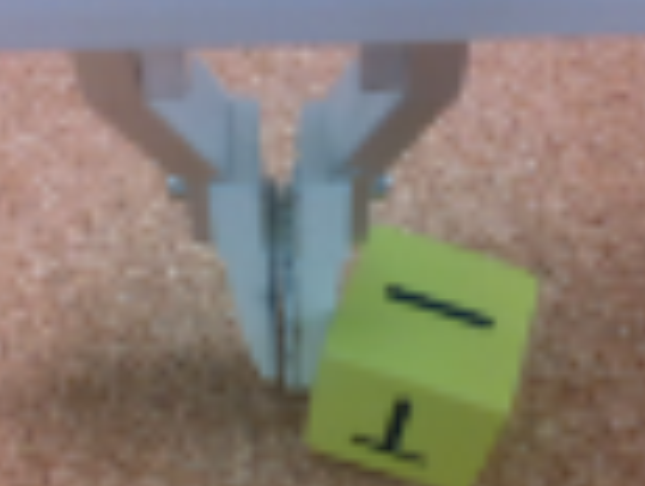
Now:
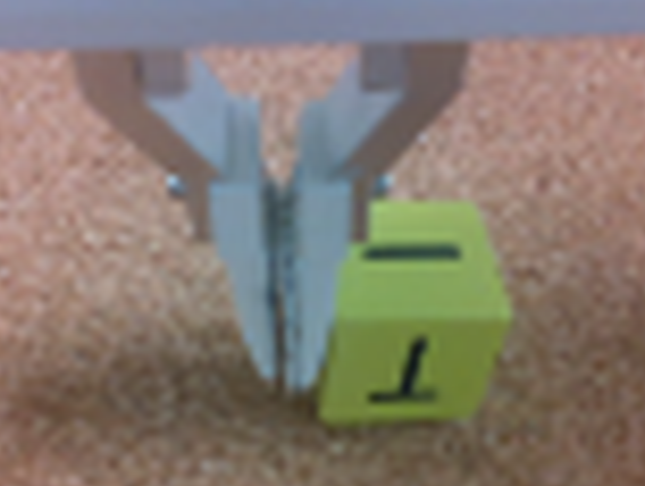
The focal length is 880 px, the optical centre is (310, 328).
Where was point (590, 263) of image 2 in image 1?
out of view
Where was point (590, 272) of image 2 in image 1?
out of view
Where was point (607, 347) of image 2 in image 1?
out of view
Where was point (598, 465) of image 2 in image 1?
out of view
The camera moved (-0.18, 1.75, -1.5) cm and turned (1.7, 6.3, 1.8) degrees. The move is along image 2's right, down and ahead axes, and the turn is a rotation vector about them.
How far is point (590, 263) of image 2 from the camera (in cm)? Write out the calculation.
Match in image 1: out of view, so can't triangulate
Estimated depth ≈ 22.7 cm
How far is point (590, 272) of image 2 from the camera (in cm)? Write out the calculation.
Match in image 1: out of view, so can't triangulate
Estimated depth ≈ 22.5 cm
